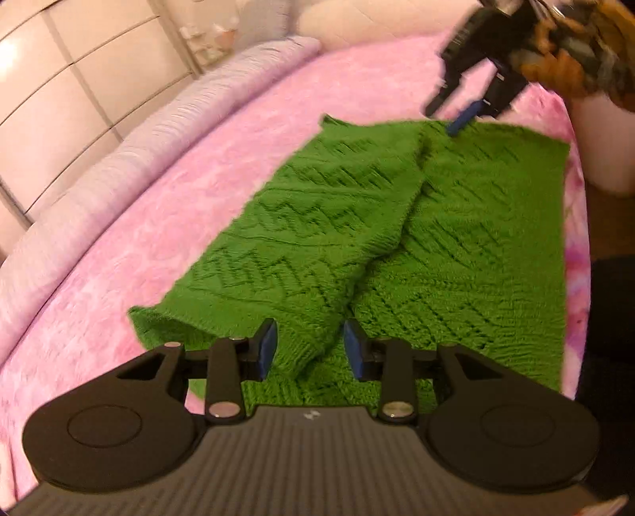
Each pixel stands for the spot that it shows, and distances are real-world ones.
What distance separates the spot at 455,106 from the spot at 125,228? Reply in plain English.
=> Straight-line distance, the spot at 455,106 to the spot at 125,228: 70.0 centimeters.
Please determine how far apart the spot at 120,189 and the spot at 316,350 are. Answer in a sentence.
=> The Euclidean distance from the spot at 120,189 to the spot at 316,350 measures 76.9 centimeters.
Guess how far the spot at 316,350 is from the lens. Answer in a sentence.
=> The depth of the spot at 316,350 is 17.7 centimeters.
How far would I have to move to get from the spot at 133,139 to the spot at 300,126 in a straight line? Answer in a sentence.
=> The spot at 133,139 and the spot at 300,126 are 63.9 centimeters apart.
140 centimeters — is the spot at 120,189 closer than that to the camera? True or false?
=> true
